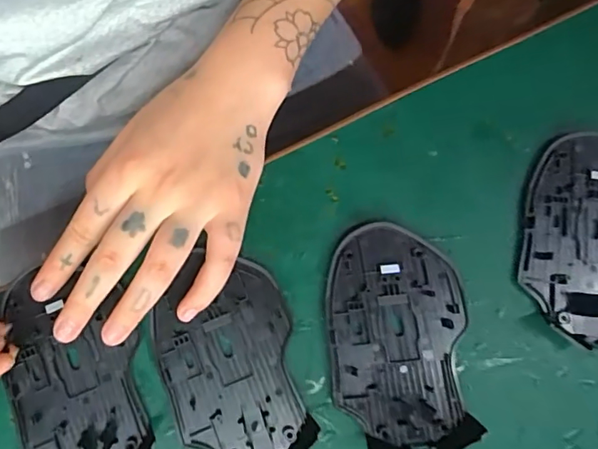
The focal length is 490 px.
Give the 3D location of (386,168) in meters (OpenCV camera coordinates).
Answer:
(0.047, -0.034, 0.297)

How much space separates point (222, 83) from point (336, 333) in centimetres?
14.9

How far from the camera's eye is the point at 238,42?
274mm

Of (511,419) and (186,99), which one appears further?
(511,419)

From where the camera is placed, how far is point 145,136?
0.800 ft

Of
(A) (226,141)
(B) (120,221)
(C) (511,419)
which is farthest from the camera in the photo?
(C) (511,419)

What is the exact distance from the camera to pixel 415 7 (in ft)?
3.527

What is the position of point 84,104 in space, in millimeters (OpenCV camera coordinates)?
(-152, -84, 316)

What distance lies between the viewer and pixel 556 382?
0.302m

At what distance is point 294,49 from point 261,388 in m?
0.193

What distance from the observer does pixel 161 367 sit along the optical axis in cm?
26.4

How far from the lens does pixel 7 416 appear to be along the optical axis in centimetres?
24.9

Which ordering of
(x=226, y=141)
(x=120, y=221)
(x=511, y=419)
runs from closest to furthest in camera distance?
(x=120, y=221) → (x=226, y=141) → (x=511, y=419)

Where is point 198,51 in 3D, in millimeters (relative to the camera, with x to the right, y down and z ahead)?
(-74, -127, 338)

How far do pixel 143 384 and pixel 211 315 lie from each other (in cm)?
5.1

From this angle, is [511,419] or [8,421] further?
[511,419]

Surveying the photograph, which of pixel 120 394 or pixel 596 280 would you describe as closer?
pixel 120 394

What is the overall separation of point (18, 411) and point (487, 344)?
25.3cm

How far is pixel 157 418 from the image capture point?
0.861 ft

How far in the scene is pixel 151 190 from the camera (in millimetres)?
241

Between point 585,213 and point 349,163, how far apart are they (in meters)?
0.132

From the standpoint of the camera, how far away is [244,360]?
273 mm

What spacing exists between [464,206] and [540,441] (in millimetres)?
125
